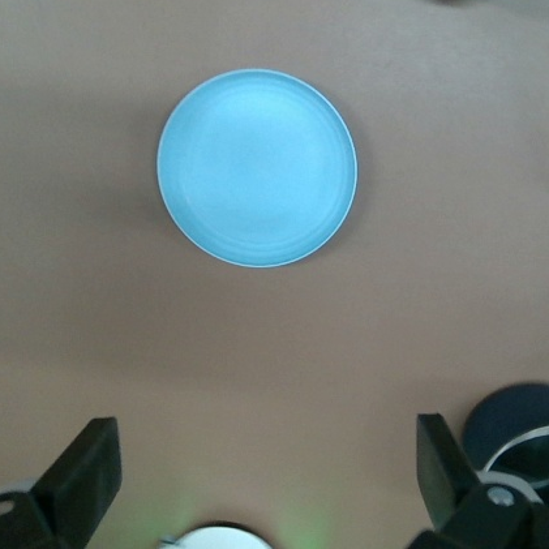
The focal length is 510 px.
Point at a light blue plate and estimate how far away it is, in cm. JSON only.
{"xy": [257, 164], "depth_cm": 52.3}
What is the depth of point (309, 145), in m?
0.514
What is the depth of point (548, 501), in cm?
59.0
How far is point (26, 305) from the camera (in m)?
0.590
